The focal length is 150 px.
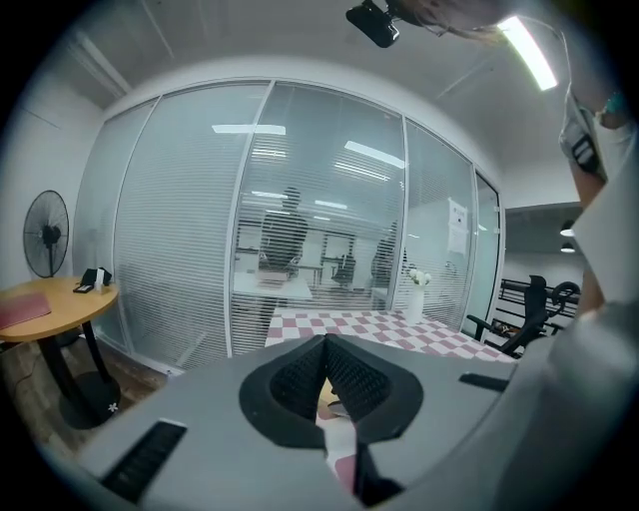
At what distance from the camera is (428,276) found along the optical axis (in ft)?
2.440

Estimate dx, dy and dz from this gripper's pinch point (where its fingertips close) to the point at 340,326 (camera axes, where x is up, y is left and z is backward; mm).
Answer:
(-293, -87, -596)

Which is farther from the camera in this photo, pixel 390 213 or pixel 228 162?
pixel 390 213

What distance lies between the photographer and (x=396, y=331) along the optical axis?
672mm

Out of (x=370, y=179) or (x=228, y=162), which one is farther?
(x=370, y=179)

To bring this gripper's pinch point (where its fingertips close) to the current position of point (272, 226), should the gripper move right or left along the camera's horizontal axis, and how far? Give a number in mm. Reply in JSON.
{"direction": "left", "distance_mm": 289}

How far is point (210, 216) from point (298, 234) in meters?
0.531

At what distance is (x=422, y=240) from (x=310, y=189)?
0.890 metres

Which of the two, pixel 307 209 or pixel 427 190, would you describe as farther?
pixel 427 190

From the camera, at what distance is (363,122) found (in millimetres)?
867

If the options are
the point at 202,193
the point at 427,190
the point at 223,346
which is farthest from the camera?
the point at 427,190

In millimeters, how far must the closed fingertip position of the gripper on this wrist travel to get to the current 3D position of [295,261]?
771

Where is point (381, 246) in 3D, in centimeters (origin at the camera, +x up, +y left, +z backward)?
(7.5, -39.8, -95.5)

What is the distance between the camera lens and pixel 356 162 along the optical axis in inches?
34.58

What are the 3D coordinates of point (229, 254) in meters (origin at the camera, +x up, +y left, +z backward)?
(0.018, 0.518, -0.767)

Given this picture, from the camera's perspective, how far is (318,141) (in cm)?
82.3

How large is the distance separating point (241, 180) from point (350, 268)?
2.781ft

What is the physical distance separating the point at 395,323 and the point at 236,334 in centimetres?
97.0

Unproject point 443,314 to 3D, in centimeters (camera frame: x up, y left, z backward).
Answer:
(-54.2, -114.4, -113.6)

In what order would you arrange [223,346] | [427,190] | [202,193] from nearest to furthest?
[202,193]
[223,346]
[427,190]

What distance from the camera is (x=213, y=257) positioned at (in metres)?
0.760

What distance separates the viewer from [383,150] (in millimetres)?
906

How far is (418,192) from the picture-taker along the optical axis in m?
0.977

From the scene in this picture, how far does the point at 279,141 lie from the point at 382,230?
2.873 feet

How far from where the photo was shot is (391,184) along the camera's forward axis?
0.935 metres

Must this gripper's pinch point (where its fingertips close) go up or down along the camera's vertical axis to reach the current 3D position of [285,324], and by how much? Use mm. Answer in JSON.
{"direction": "down", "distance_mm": 264}

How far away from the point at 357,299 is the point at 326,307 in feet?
0.694
